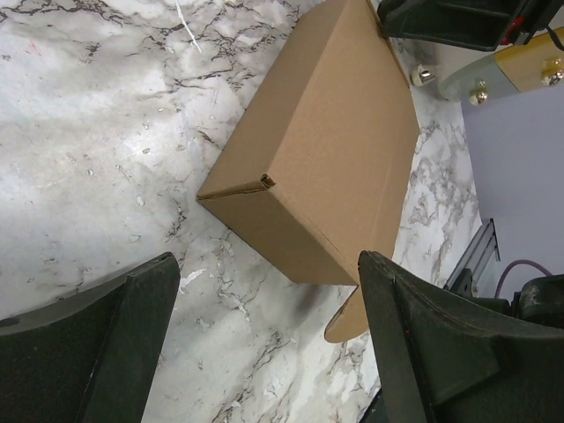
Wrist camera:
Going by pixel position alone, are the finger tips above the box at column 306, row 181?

no

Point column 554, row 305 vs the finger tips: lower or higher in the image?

lower

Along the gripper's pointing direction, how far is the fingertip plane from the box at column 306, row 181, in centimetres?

3.8

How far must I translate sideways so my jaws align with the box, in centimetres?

right by 1.8

